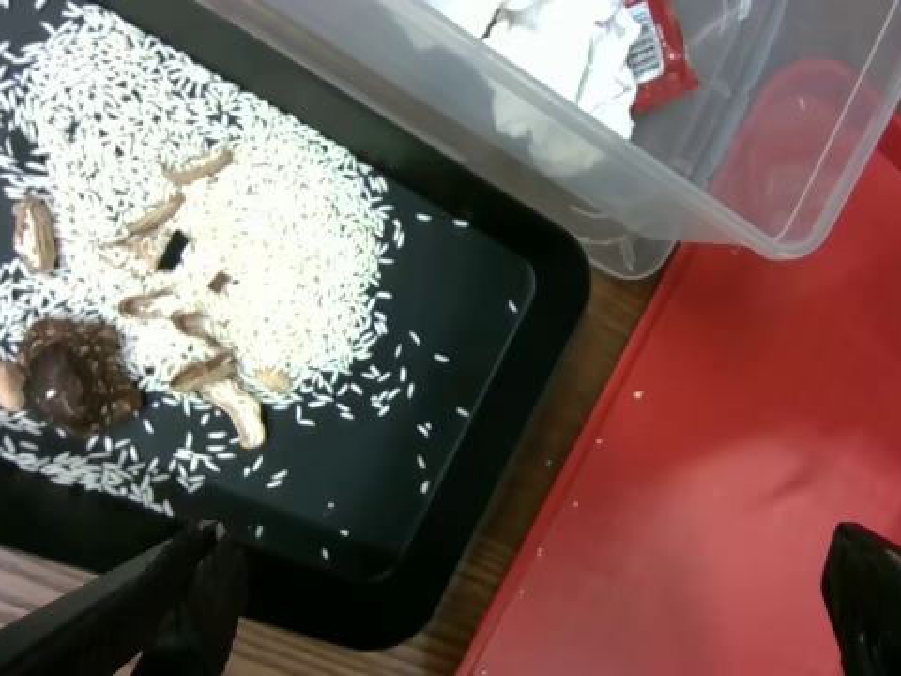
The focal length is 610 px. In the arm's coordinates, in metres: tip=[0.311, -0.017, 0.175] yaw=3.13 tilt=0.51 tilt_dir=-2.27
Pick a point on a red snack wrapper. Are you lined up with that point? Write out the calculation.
Red snack wrapper: pixel (665, 76)
Going straight down, the gripper lands at: (391, 388)
Error right in the picture: about 0.124 m
Error up in the picture: about 0.146 m
Picture right, in the arm's axes = (cos(yaw), sin(yaw)) = (cos(3.13), sin(3.13)) = (-1.000, 0.012)
Picture up, in the arm's axes = (-sin(yaw), cos(yaw)) = (-0.012, -1.000)
Move = error right * picture right + error up * picture up = 0.124 * (-1.000, 0.012) + 0.146 * (-0.012, -1.000) = (-0.126, -0.145) m
New position = tip + move = (0.311, -0.017) + (-0.126, -0.145) = (0.185, -0.162) m
Length of the move = sqrt((-0.126)^2 + (-0.145)^2) = 0.192 m
Lined up (within 0.02 m)? 0.192 >= 0.02, so no
